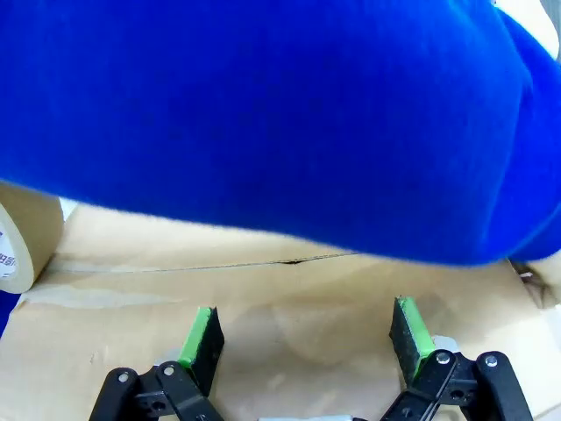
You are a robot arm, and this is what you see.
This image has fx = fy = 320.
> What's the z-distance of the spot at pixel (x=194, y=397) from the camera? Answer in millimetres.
The spot at pixel (x=194, y=397) sits about 80 mm away.
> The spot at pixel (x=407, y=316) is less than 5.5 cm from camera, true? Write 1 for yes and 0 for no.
0
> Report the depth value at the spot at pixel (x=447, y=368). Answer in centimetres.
The depth is 8.3 cm.
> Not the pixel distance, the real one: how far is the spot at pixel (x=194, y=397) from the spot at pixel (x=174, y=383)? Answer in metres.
Close to 0.009 m.
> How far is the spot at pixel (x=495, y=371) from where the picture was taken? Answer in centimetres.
Roughly 7.4 cm from the viewpoint.
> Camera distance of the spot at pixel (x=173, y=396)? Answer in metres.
Depth: 0.080 m.
